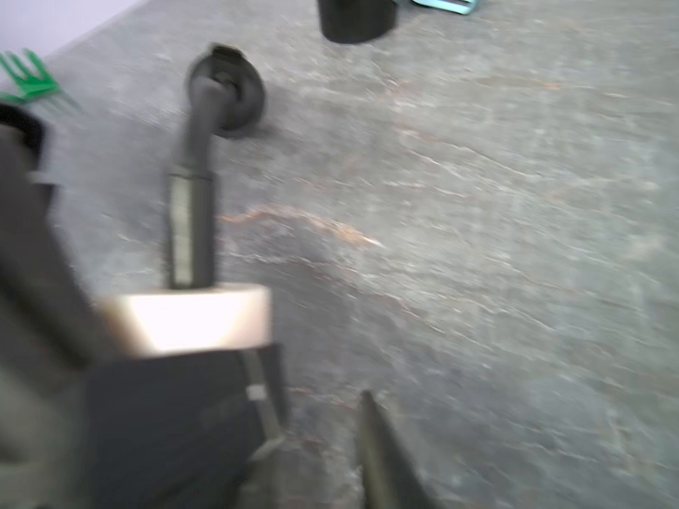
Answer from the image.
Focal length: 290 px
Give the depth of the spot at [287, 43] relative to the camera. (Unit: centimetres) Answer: Around 34 centimetres
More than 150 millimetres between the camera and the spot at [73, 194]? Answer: Yes
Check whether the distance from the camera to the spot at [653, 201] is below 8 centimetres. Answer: No
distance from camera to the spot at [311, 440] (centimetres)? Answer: Around 14 centimetres
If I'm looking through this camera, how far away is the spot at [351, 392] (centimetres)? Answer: Around 15 centimetres
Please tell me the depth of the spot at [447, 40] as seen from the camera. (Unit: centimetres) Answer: Around 30 centimetres
